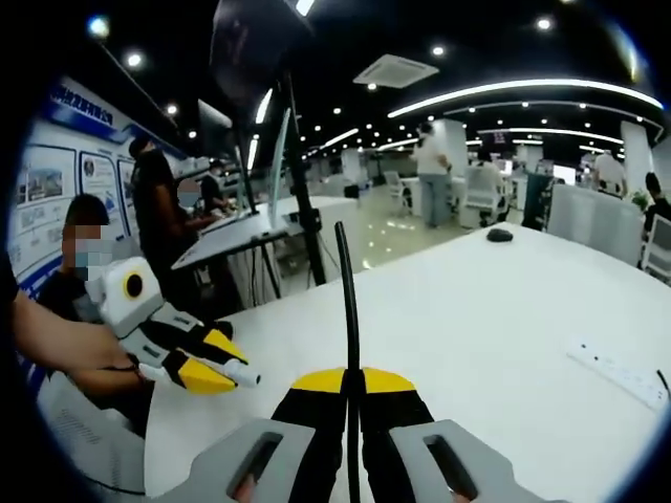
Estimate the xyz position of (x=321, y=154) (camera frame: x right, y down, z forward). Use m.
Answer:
(-0.551, -2.571, 4.931)

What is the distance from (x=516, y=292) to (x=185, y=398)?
0.597 meters

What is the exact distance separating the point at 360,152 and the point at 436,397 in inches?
224.94

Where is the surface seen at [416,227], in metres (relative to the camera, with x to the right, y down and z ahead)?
(1.251, -0.567, 3.667)

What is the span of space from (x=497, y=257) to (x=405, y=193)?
4.292 meters

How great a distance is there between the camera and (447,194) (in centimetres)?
332.9

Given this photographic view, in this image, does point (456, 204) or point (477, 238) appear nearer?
point (477, 238)

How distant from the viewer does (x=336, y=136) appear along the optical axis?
4865 millimetres

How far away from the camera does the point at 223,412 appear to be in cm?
19.9

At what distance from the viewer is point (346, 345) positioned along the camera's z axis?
31.0cm

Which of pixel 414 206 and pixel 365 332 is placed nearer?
pixel 365 332

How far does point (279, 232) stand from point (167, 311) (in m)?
0.276

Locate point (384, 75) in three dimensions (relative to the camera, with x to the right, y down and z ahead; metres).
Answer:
(0.562, -2.594, 2.281)

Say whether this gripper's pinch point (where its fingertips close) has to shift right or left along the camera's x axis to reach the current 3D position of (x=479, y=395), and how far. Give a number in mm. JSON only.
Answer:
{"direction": "right", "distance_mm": 149}

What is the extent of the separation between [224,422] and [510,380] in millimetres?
346

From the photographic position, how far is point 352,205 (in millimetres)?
1862

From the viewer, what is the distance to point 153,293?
0.168 metres

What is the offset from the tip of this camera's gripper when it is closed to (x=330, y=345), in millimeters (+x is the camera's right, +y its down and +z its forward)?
(-24, 63, 187)

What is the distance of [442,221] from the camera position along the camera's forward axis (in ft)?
11.626

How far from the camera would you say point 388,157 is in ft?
17.419

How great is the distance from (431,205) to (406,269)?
3353 millimetres

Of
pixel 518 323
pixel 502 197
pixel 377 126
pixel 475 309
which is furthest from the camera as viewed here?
pixel 377 126

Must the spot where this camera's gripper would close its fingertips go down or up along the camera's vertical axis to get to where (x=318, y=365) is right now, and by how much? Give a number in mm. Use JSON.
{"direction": "down", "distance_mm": 80}

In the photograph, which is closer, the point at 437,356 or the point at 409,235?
the point at 437,356

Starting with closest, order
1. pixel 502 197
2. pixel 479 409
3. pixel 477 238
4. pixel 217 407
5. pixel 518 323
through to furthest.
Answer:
pixel 479 409, pixel 217 407, pixel 518 323, pixel 477 238, pixel 502 197

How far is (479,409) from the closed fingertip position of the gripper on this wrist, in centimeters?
17.7

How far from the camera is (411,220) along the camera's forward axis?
4104mm
